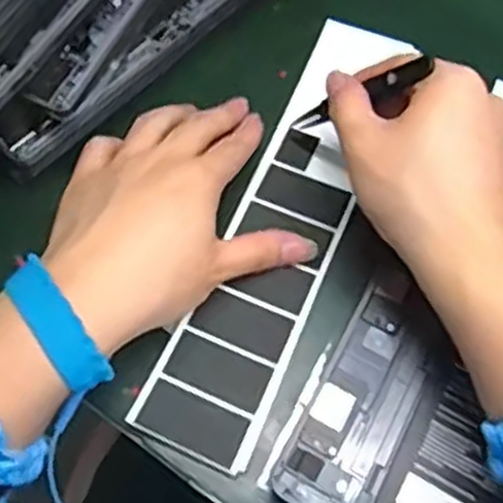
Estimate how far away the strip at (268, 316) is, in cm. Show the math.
Edge pixels: (388, 37), (181, 452)
Physical size ≈ 25.5 cm
Apparent size = √((388 - 181)² + (452 - 37)²) = 464 px
Focal length ≈ 770 px
Distance = focal length × physical size / apparent size = 770 × 25.5 / 464 = 42.3 cm
